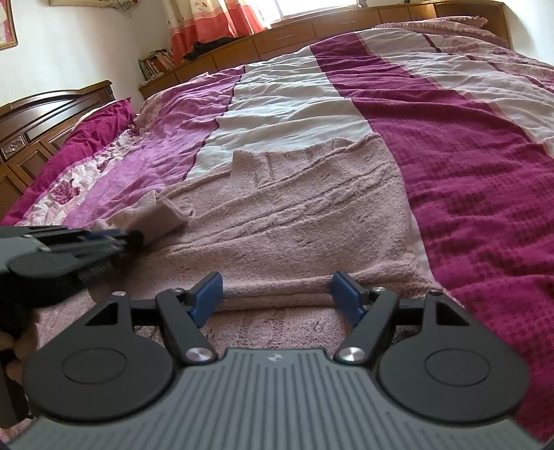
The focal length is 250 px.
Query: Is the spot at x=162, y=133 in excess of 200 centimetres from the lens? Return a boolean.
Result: false
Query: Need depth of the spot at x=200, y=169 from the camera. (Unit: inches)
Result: The range from the camera to the spot at x=200, y=169 is 16.1 inches.
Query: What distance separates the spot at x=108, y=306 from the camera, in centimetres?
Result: In camera coordinates, the spot at x=108, y=306 has a depth of 7.3 centimetres.
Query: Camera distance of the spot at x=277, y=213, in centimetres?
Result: The spot at x=277, y=213 sits 21.9 centimetres from the camera.
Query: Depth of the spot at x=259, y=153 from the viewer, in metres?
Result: Along the camera's viewing axis, the spot at x=259, y=153 is 0.319 metres out.
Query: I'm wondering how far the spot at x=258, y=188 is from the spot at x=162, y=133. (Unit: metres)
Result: distance from the spot at x=162, y=133 to the spot at x=258, y=188 is roughly 0.669 metres
